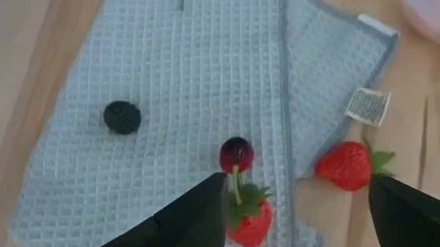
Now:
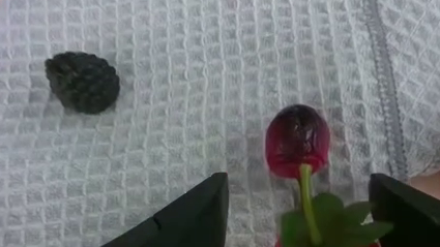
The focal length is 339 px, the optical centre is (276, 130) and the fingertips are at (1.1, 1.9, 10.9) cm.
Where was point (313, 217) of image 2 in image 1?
[238, 191]
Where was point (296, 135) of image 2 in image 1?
[234, 152]
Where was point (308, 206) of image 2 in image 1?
[235, 186]
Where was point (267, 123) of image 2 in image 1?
[221, 146]
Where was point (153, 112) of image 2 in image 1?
[159, 135]
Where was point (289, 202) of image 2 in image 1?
[229, 185]
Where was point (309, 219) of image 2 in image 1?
[235, 192]
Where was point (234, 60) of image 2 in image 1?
[207, 110]
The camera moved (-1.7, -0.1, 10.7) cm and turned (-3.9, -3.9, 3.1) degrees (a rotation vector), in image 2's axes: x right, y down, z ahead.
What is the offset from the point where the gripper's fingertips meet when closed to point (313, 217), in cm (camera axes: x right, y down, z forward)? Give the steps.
Match in image 1: (238, 191)
Lens distortion: small
With the camera's turn undone = (238, 191) rotated by (3.9, 3.9, -3.1) degrees = (264, 169)
Disparity in x = 264 - 313 = -49 px
Pixels from centre = 264 - 276 = -12 px
Depth = (focal length · move right - pixels from centre · move ahead) / disparity = (339 · (-1.7) - (-12) · 10.7) / (-49) = (-576.3 - (-128.4)) / (-49) = -447.9 / (-49) = 9.1 cm
Right of the camera = (x - centre x) · depth / focal length = (313 - 276) · 9.1 / 339 = 1.0 cm
Down from the camera = (y - centre y) · depth / focal length = (217 - 130) · 9.1 / 339 = 2.3 cm
From the fingertips = (right, down, depth) - fingertips = (1.0, 2.3, 9.1) - (1.1, 1.9, 10.9) = (-0.1, 0.4, -1.8) cm
Between the fingers? yes
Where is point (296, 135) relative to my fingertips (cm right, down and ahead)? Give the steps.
Match in image 1: (234, 152)
Lens distortion: small
With the camera's turn undone = (234, 152) rotated by (3.9, 3.9, -3.1) degrees = (258, 130)
Disparity in x = 258 - 296 = -38 px
Pixels from centre = 258 - 276 = -18 px
Depth = (focal length · move right - pixels from centre · move ahead) / disparity = (339 · (-1.7) - (-18) · 10.7) / (-38) = (-576.3 - (-192.6)) / (-38) = -383.7 / (-38) = 10.1 cm
Right of the camera = (x - centre x) · depth / focal length = (296 - 276) · 10.1 / 339 = 0.6 cm
Down from the camera = (y - centre y) · depth / focal length = (135 - 130) · 10.1 / 339 = 0.1 cm
From the fingertips = (right, down, depth) - fingertips = (0.6, 0.1, 10.1) - (1.1, 1.9, 10.9) = (-0.5, -1.8, -0.8) cm
Between the fingers? no
